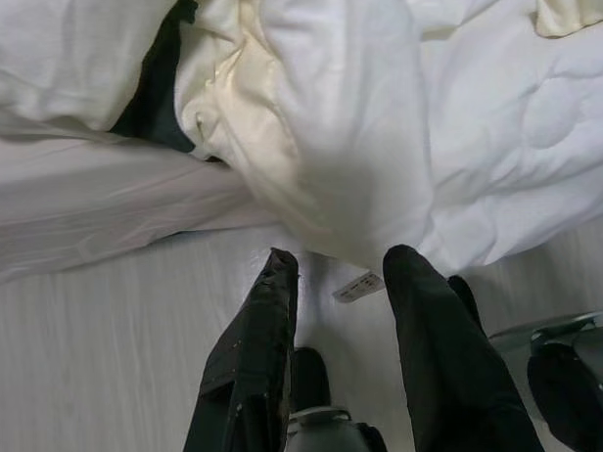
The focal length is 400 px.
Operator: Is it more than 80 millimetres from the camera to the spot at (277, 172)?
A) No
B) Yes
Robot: B
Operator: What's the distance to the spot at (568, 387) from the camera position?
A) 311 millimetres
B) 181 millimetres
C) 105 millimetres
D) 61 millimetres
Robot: A
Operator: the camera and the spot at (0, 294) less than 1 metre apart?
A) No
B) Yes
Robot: B
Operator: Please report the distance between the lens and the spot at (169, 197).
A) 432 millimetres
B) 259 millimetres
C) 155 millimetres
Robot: B
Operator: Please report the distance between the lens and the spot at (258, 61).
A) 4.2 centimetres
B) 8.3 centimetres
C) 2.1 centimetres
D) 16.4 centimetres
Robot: D
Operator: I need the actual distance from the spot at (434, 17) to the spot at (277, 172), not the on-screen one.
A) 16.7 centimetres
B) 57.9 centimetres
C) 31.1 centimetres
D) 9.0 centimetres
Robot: D
